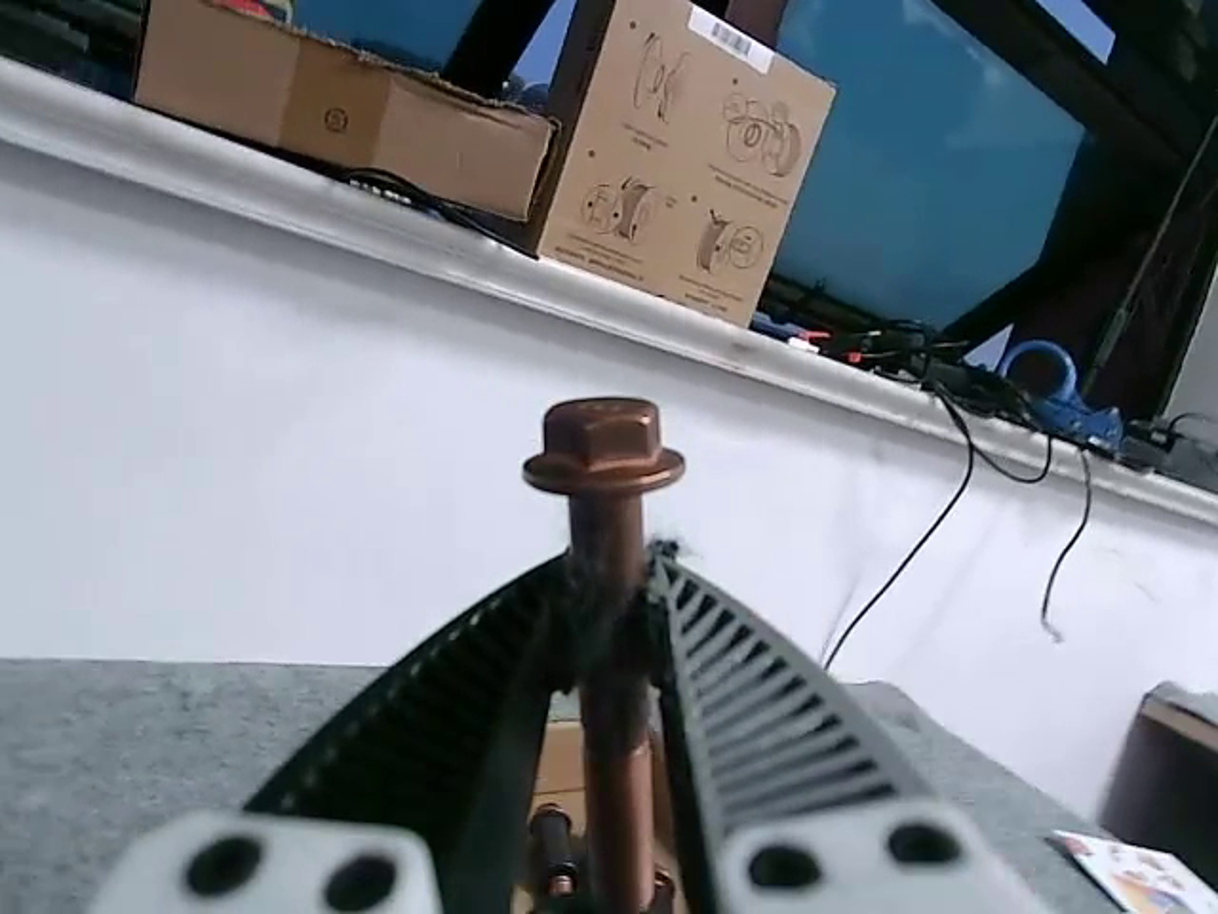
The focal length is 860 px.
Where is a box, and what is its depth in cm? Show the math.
Position in the image: (231, 71)
Edges: (323, 159), (357, 52)
Size in the image = √((357 - 323)² + (159 - 52)²) = 112 px
Real size ≈ 5.0 cm
Depth = focal length · real size / size in the image = 860 · 5.0 / 112 = 38.4 cm
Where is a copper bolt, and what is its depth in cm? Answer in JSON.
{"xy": [602, 457], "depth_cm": 11.6}
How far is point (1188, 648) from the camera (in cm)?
104.0
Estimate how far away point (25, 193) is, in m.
0.372
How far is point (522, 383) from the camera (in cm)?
52.5
